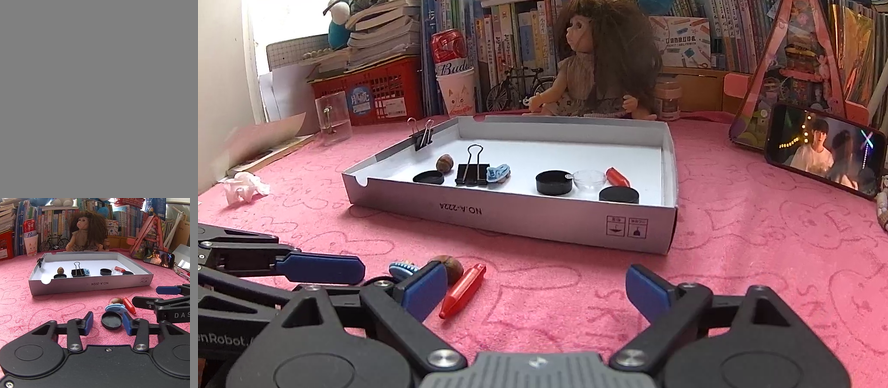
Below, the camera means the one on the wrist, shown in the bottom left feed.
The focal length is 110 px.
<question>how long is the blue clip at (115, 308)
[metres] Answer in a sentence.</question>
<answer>The longest side of the blue clip at (115, 308) is approximately 0.035 m.</answer>
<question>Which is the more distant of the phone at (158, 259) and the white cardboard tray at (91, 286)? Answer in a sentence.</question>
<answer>Checking the phone at (158, 259) against the white cardboard tray at (91, 286), the farther from the camera turns out to be the phone.</answer>
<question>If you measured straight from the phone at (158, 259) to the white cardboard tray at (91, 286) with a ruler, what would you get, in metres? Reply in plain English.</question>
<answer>Straight-line distance, the phone at (158, 259) to the white cardboard tray at (91, 286): 0.411 m.</answer>
